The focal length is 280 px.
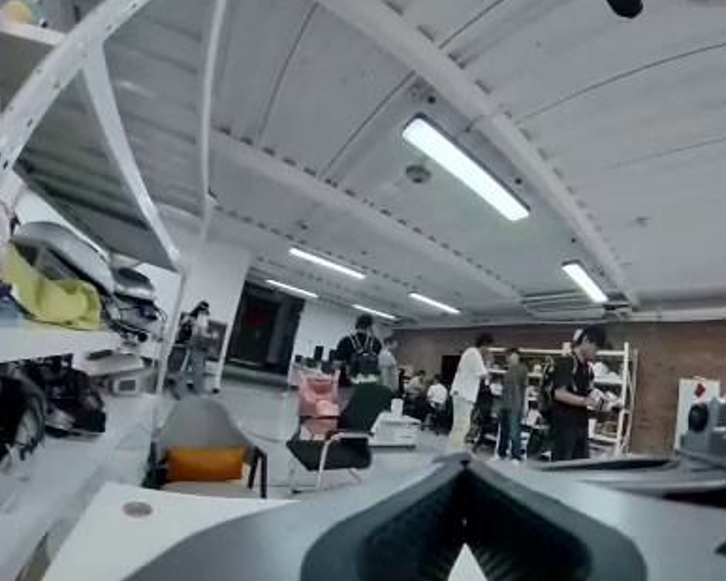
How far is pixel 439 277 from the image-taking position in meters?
4.861

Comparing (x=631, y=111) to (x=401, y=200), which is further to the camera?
(x=401, y=200)

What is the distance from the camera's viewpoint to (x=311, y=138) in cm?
260.3

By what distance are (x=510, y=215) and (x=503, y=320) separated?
10.565ft

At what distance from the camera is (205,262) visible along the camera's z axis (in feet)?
18.101

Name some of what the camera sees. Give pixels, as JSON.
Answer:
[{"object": "disc", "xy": [134, 504]}]

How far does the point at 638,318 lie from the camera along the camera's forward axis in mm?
2902

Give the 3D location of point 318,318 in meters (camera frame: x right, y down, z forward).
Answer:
(-0.853, 0.531, 5.613)

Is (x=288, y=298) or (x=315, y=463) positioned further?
(x=288, y=298)

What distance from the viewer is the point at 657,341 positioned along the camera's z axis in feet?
8.579

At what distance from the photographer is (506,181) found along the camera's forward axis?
7.417 ft

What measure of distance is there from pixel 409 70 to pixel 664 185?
2164 mm

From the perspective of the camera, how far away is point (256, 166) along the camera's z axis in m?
2.952

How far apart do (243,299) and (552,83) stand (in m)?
5.837

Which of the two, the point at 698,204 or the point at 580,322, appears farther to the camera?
the point at 580,322

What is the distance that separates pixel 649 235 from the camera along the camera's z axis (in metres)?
1.939

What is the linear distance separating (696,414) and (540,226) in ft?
10.397

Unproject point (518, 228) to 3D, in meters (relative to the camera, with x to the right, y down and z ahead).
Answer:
(1.694, -0.747, 2.846)
